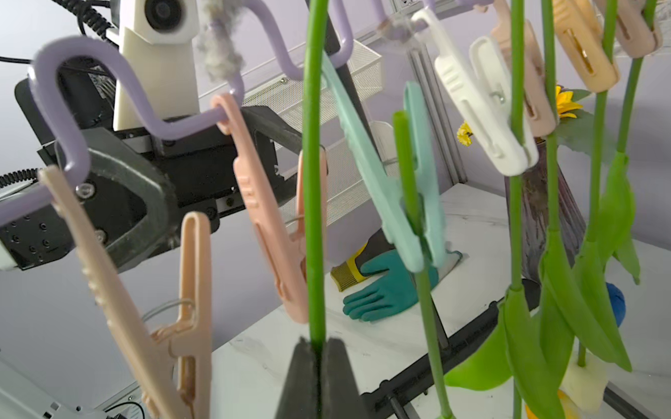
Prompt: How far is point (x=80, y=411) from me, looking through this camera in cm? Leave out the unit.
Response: 42.9

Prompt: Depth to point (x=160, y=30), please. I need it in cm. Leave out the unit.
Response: 16.9

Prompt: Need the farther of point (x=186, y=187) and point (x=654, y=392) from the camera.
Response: point (x=654, y=392)

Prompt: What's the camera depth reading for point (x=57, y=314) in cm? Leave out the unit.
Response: 65.4

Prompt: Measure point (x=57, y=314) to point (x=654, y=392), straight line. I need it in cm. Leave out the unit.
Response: 89.3

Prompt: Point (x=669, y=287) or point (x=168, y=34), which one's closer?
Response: point (x=168, y=34)

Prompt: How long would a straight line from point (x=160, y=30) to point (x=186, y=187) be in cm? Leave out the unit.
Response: 8.3

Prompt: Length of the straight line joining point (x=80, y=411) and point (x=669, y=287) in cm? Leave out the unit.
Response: 73.2

